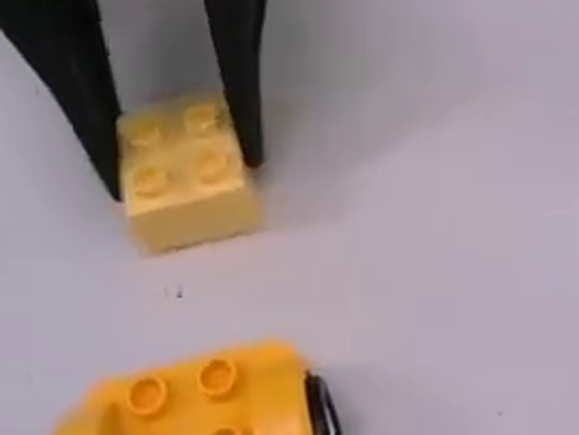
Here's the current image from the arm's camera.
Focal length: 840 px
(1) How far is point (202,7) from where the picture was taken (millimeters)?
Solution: 291 millimeters
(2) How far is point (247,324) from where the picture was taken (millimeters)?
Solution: 222 millimeters
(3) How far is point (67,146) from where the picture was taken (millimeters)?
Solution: 269 millimeters
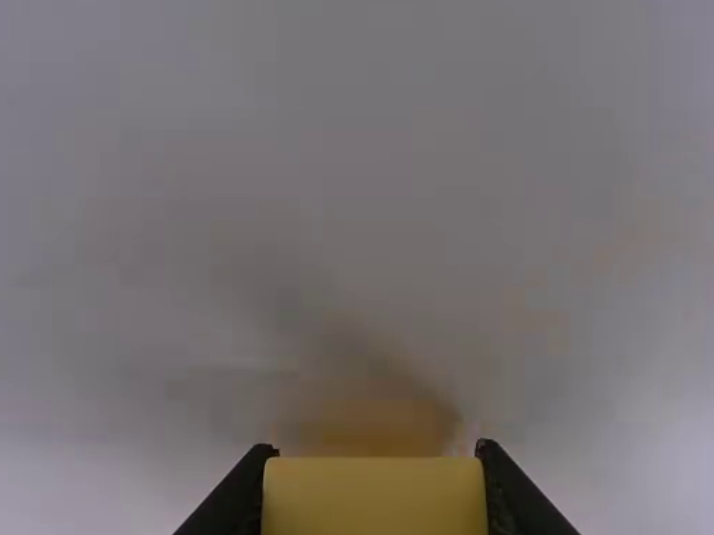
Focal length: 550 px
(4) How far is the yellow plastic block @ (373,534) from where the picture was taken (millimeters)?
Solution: 79 millimeters
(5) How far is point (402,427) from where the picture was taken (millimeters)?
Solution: 104 millimeters
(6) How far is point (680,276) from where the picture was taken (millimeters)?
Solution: 80 millimeters
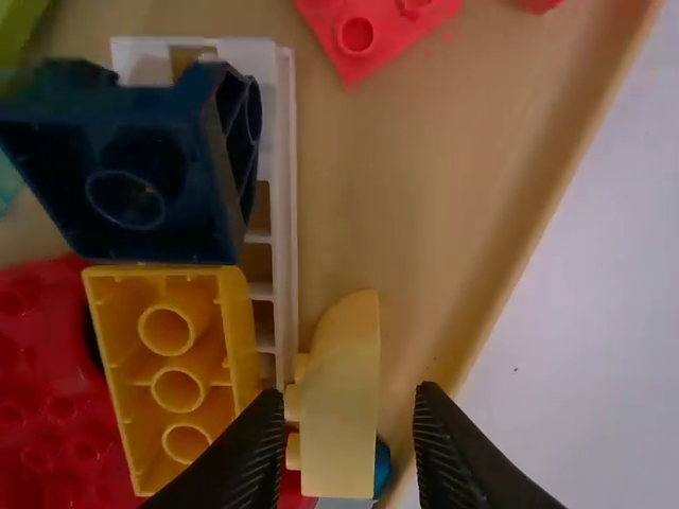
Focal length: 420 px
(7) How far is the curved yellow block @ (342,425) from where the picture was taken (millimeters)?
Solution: 103 millimeters
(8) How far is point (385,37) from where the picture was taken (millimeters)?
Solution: 97 millimeters
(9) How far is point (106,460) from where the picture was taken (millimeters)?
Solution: 118 millimeters
